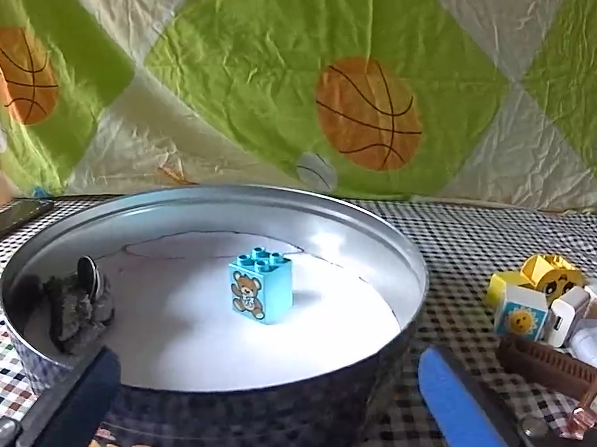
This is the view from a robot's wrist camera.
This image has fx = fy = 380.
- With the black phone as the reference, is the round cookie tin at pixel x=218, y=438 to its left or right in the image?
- Right
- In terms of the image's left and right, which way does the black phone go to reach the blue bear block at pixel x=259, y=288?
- Right
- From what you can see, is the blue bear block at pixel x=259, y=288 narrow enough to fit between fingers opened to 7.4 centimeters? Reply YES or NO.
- YES
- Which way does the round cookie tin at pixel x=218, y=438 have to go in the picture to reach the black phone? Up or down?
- Up
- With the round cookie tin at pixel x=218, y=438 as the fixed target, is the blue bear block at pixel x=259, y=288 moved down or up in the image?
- Down
